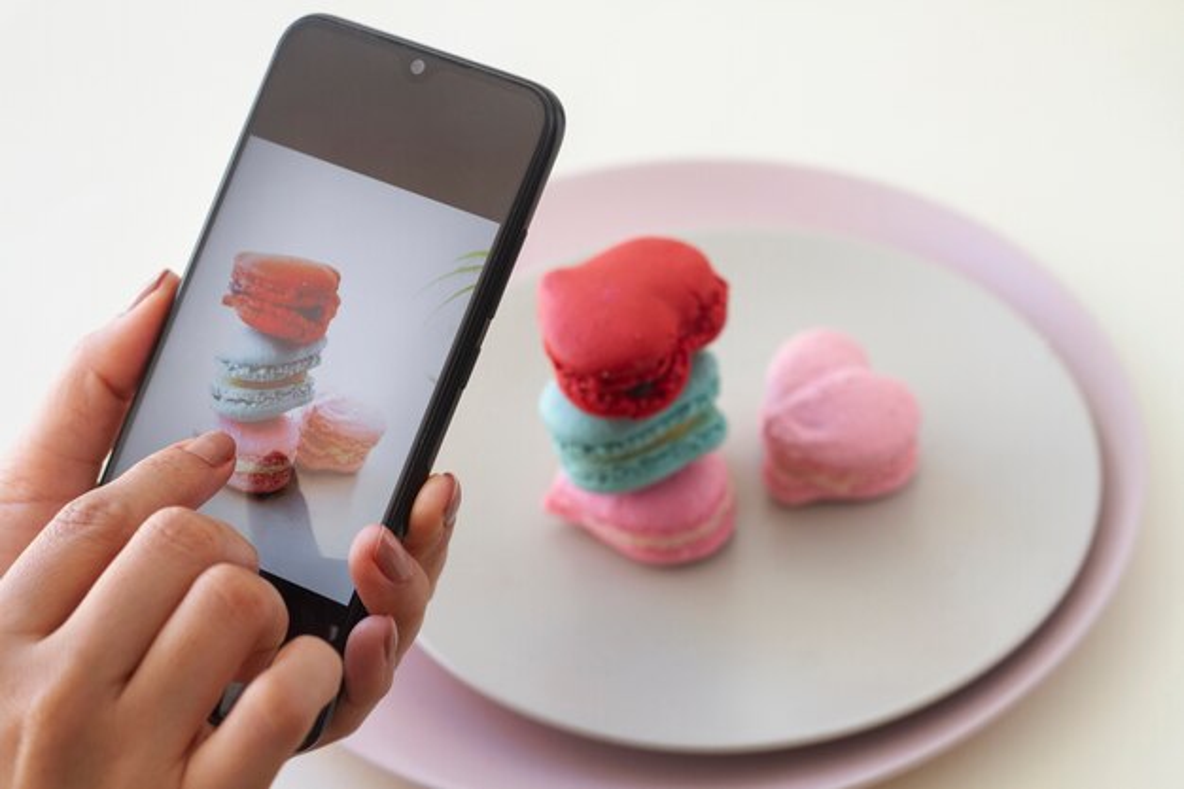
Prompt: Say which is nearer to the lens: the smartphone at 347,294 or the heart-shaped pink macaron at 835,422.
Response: The smartphone

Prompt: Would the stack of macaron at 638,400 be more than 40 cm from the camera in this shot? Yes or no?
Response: Yes

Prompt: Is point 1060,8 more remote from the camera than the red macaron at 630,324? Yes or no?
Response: Yes

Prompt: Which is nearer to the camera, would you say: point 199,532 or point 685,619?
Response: Point 199,532

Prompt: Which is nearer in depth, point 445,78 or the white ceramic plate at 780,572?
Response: Point 445,78

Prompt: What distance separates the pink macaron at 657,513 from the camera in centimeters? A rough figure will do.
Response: Approximately 51 cm

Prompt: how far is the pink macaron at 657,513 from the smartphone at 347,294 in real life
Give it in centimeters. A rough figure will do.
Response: Approximately 12 cm

